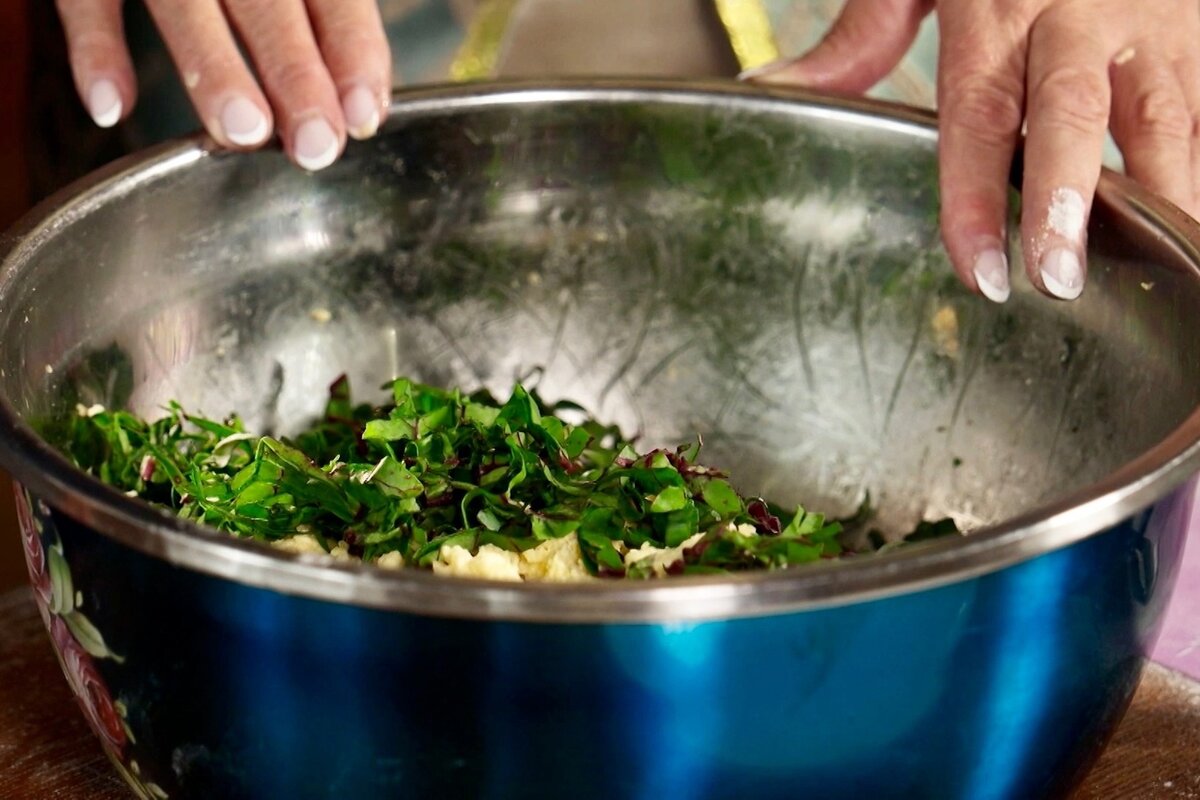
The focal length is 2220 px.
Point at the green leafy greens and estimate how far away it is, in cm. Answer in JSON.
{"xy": [450, 486], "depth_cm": 49.1}
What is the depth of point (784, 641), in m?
0.401
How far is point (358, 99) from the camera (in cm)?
56.8
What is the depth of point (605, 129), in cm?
61.8
